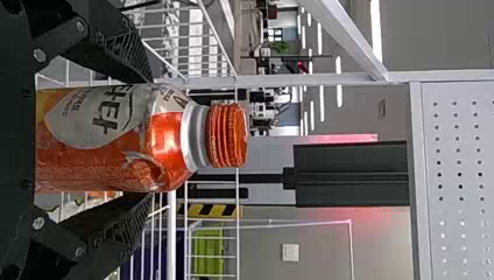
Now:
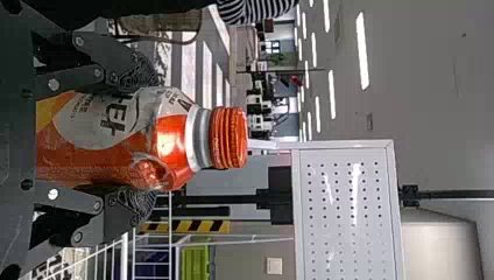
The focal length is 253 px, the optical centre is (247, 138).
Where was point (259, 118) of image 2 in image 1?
[261, 106]
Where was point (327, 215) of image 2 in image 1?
[463, 171]
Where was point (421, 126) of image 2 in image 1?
hidden
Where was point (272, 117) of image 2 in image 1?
[274, 105]
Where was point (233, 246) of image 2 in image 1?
[247, 232]
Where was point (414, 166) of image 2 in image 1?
hidden
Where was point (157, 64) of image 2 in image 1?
[165, 39]
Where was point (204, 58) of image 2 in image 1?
[210, 39]
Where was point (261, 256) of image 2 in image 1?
[277, 241]
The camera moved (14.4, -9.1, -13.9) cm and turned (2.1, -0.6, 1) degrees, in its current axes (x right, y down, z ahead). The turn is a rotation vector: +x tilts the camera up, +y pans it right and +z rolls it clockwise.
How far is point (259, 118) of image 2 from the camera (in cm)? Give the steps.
Match in image 1: (261, 106)
Lens distortion: small
Corrected for the turn = (261, 106) rotated by (-2.1, 0.6, -1) degrees = (263, 115)
Parallax in x = 263 - 259 = 4 px, too small to triangulate
Estimated depth ≈ 835.6 cm
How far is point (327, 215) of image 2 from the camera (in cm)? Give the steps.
Match in image 1: (463, 171)
Lens distortion: small
Corrected for the turn = (463, 171) rotated by (-2.1, 0.6, -1) degrees = (469, 177)
Parallax in x = 469 - 327 = 142 px
Pixels from centre = 469 - 247 = 222 px
Depth = (focal length × move right - pixels from centre × move ahead) / parallax = (253 × 14.4 - 222 × (-13.9)) / 142 = (3643.2 - (-3085.8)) / 142 = 6729 / 142 = 47.4 cm
